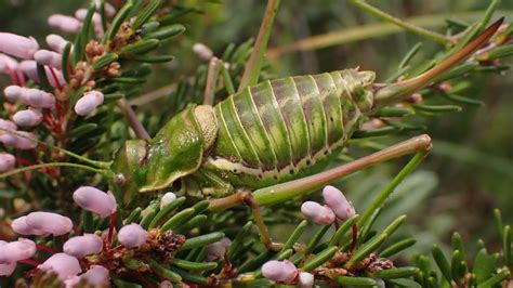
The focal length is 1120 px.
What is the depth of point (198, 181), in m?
0.13
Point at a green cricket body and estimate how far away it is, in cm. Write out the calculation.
Pixel: (264, 131)
Endpoints: (115, 180), (498, 27)
Size in pixels = sqrt((498 - 115)^2 + (180 - 27)^2) = 412 px
True size: about 4.7 cm
Depth = focal length * true size / size in pixels = 1120 * 4.7 / 412 = 12.8 cm
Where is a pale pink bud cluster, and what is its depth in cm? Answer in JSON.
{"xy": [42, 224], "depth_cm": 10.7}
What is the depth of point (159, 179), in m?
0.12
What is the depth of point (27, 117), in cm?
11.8
